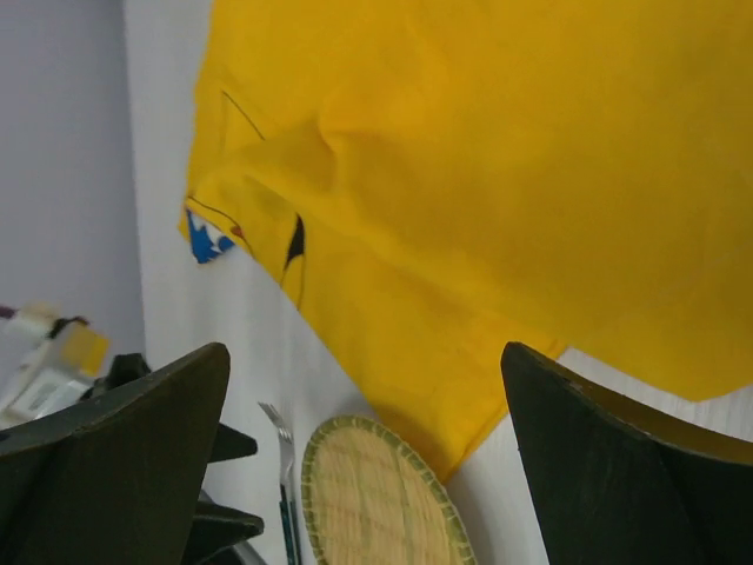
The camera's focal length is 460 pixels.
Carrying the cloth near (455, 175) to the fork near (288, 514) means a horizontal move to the left in the frame.
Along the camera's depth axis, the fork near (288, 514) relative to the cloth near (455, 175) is farther.
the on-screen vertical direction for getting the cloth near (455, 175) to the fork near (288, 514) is down
